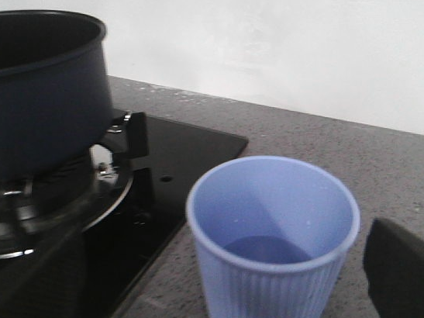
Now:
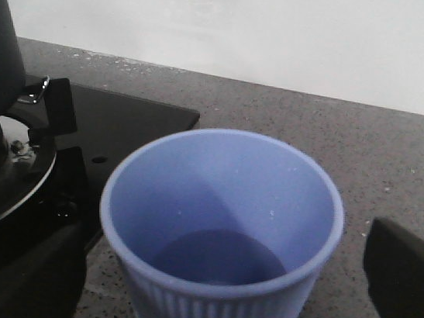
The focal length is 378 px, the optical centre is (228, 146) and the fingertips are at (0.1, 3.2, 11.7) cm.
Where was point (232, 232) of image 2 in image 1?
[277, 238]
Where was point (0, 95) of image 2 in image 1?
[96, 128]
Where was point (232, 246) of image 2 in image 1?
[277, 249]
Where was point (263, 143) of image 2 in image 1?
[302, 167]
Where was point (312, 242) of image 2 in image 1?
[337, 244]
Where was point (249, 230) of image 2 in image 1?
[290, 237]
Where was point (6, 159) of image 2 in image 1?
[94, 177]
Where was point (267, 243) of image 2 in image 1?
[304, 247]
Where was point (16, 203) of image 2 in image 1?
[104, 213]
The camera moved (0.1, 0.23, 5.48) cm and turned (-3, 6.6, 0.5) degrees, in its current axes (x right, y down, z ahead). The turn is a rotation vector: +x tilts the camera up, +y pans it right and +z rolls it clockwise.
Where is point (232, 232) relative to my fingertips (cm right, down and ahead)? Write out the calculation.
Same point in image 1: (277, 238)
Lens distortion: small
Corrected for the turn = (277, 238) rotated by (3, -6.6, -0.5) degrees = (234, 216)
Disparity in y = 216 - 232 = -16 px
Pixels from centre = 216 - 146 = 70 px
Depth = (focal length * move down - pixels from centre * move ahead) / disparity = (378 * 0.23 - 70 * 5.48) / (-16) = (86.94 - 383.6) / (-16) = -296.66 / (-16) = 18.5 cm
Right of the camera = (x - centre x) * depth / focal length = (232 - 228) * 18.5 / 378 = 0.2 cm
Down from the camera = (y - centre y) * depth / focal length = (232 - 146) * 18.5 / 378 = 4.2 cm
Offset = (right, down, depth) - fingertips = (0.2, 4.2, 18.5) - (0.1, 3.2, 11.7) = (0.1, 1.0, 6.8) cm
If I closed now, would that point be between the fingertips? no
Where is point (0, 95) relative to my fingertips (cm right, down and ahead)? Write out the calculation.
Same point in image 1: (96, 128)
Lens distortion: small
Corrected for the turn = (96, 128) rotated by (3, -6.6, -0.5) degrees = (44, 108)
Disparity in x = 44 - 0 = 44 px
Pixels from centre = 44 - 228 = -184 px
Depth = (focal length * move right - pixels from centre * move ahead) / disparity = (378 * 0.1 - (-184) * 5.48) / 44 = (37.8 - (-1008.32)) / 44 = 1046.12 / 44 = 23.8 cm
Right of the camera ~ -14.1 cm
Down from the camera ~ -3.1 cm
Offset = (right, down, depth) - fingertips = (-14.1, -3.1, 23.8) - (0.1, 3.2, 11.7) = (-14.2, -6.3, 12.1) cm
If I closed now, would that point be between the fingertips? no
